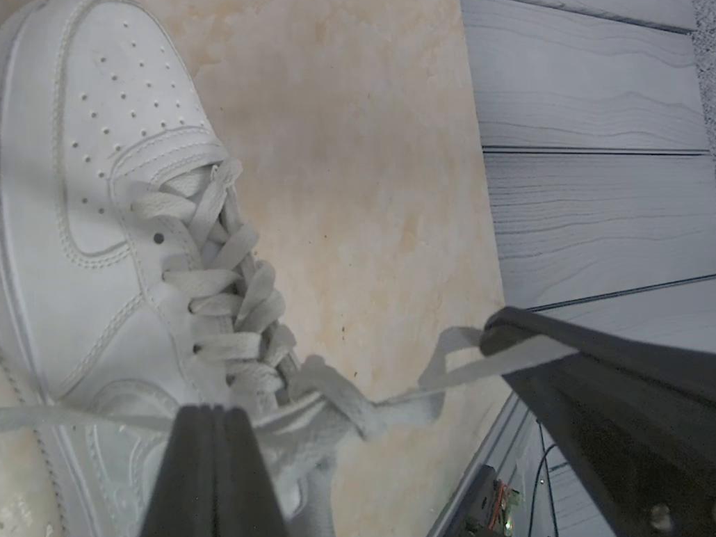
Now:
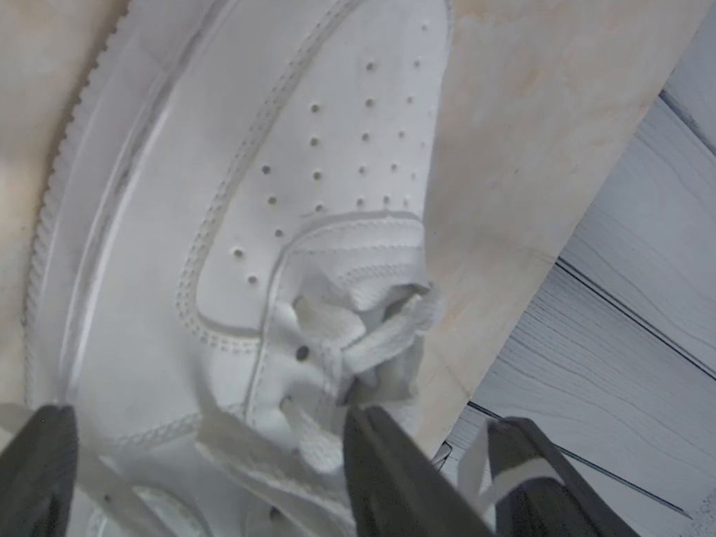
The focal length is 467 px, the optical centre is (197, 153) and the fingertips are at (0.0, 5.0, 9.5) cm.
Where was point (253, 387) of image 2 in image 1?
[140, 277]
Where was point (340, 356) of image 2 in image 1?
[184, 227]
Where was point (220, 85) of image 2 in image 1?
[25, 118]
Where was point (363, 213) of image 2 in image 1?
[149, 137]
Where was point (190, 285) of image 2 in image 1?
[68, 238]
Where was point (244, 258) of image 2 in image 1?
[89, 201]
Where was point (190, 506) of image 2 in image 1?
[141, 380]
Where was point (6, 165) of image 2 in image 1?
out of view
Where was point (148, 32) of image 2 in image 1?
out of view
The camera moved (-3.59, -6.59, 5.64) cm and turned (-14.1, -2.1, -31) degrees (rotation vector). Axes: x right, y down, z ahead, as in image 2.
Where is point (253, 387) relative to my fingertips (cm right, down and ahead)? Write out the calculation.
Match in image 1: (140, 277)
Lens distortion: small
Corrected for the turn = (140, 277) rotated by (14.1, 2.1, 31) degrees = (134, 124)
Shift in y = 124 − 387 = -263 px
Pixels from centre = 124 − 153 = -29 px
Depth = (focal length × move down − pixels from centre × move ahead) ÷ shift = (467 × (-6.59) − (-29) × 5.64) ÷ (-263) = (-3077.53 − (-163.56)) ÷ (-263) = -2913.97 ÷ (-263) = 11.1 cm
Right of the camera ≈ 1.3 cm
Down from the camera ≈ 5.2 cm
From the fingertips = (right, down, depth) − fingertips = (1.3, 5.2, 11.1) − (0.0, 5.0, 9.5) = (1.3, 0.2, 1.6) cm
Would the fingertips close on that exact spot? maybe
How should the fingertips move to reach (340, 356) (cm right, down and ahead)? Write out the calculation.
Match in image 1: (184, 227)
Lens distortion: small
Corrected for the turn = (184, 227) rotated by (14.1, 2.1, 31) degrees = (195, 104)
Shift in y = 104 − 356 = -252 px
Pixels from centre = 104 − 153 = -49 px
Depth = (focal length × move down − pixels from centre × move ahead) ÷ shift = (467 × (-6.59) − (-49) × 5.64) ÷ (-252) = (-3077.53 − (-276.36)) ÷ (-252) = -2801.17 ÷ (-252) = 11.1 cm
Right of the camera ≈ 3.4 cm
Down from the camera ≈ 4.5 cm
From the fingertips = (right, down, depth) − fingertips = (3.4, 4.5, 11.1) − (0.0, 5.0, 9.5) = (3.4, -0.5, 1.6) cm
Would the fingertips close on that exact spot? no
